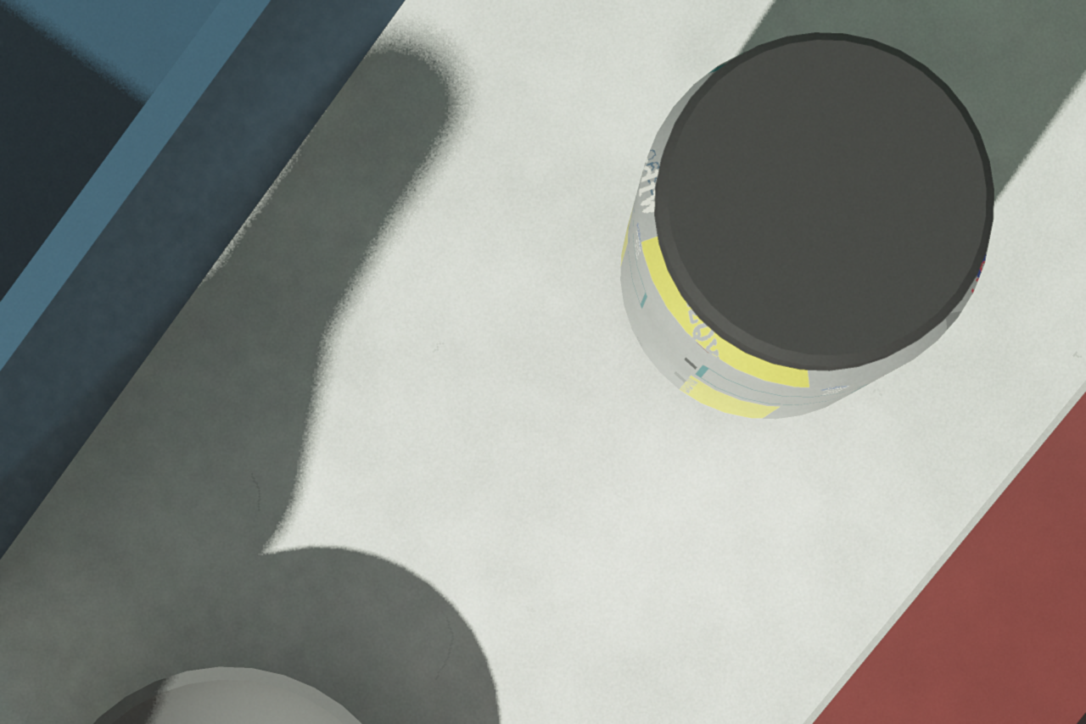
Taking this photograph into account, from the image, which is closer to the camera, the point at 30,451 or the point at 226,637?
the point at 30,451

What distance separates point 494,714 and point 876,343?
169mm

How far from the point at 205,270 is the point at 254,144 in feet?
0.17

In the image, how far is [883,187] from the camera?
467 mm

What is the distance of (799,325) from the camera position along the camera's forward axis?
46.5 cm

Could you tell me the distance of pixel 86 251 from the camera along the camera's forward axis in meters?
0.47

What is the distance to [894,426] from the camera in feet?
1.94

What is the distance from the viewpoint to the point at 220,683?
0.56 metres

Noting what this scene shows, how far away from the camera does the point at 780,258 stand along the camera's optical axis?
1.528ft

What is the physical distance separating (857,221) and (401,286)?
0.524ft

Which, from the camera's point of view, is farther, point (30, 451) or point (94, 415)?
point (94, 415)

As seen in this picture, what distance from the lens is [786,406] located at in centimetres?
54.0

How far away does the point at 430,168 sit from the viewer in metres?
0.59

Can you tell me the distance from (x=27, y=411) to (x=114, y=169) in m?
0.07

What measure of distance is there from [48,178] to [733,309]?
208 millimetres

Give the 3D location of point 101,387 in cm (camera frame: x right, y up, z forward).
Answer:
(-10.6, -0.6, 56.5)

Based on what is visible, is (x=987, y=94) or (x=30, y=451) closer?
(x=30, y=451)

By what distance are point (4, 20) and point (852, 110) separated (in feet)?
0.78

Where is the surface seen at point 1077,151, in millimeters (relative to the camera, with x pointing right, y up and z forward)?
(135, 53, 596)

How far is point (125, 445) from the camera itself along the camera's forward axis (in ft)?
1.93

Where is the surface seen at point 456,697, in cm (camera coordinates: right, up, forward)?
(-2.2, -8.3, 58.4)
